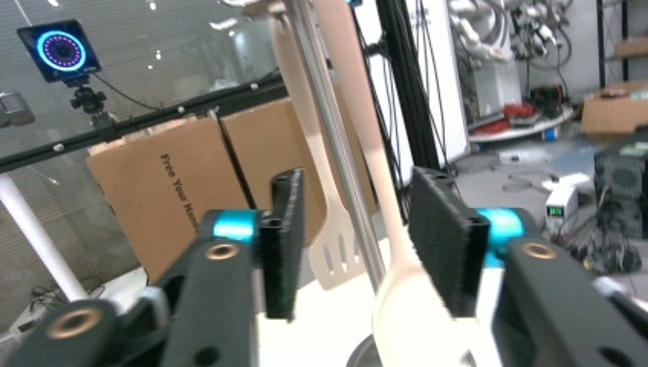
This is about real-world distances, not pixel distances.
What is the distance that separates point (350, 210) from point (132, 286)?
231.3 centimetres

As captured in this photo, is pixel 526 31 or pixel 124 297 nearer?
pixel 124 297

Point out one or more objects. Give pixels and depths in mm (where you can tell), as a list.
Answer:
- hanging cream spoon [398,282]: 266 mm
- slotted cream turner [332,253]

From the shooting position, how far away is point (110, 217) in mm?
2325

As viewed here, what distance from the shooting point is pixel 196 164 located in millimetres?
1752

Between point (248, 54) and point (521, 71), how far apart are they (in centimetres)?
238.6

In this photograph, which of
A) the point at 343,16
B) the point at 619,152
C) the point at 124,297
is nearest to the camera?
the point at 343,16

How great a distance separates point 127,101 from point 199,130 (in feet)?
3.196

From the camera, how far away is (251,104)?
1984mm

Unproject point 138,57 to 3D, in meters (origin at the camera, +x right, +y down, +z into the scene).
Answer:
(-1.301, -0.883, 2.309)

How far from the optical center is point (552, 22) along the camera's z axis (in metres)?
2.593

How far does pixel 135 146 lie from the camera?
162.5 centimetres

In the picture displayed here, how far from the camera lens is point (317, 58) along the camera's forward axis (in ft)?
0.832

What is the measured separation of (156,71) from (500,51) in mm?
2550

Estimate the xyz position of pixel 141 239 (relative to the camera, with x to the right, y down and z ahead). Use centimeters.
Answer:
(-94.3, 29.0, 170.5)

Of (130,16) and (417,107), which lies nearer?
(417,107)

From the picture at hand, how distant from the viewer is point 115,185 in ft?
5.284

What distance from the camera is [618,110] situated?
204.3 cm
